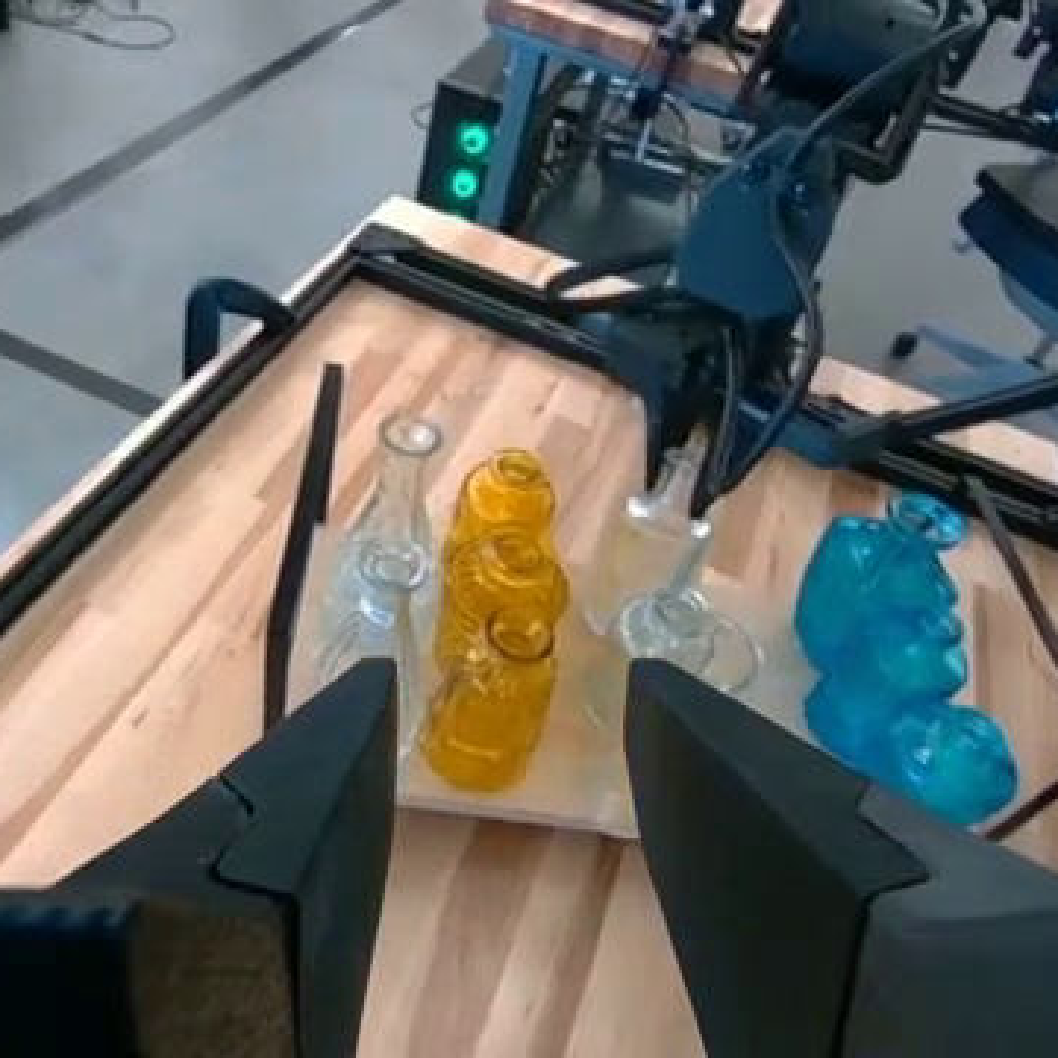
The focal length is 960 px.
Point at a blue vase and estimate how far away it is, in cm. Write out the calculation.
Pixel: (874, 574)
Opposite edges: (797, 609), (963, 534)
Apparent size = sqrt((963 - 797)**2 + (609 - 534)**2) = 182 px
Actual size ~ 11.3 cm
Depth = focal length * actual size / apparent size = 960 * 11.3 / 182 = 59.6 cm
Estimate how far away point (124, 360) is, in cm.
214.6
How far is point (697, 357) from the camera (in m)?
0.480
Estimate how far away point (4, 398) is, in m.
1.987
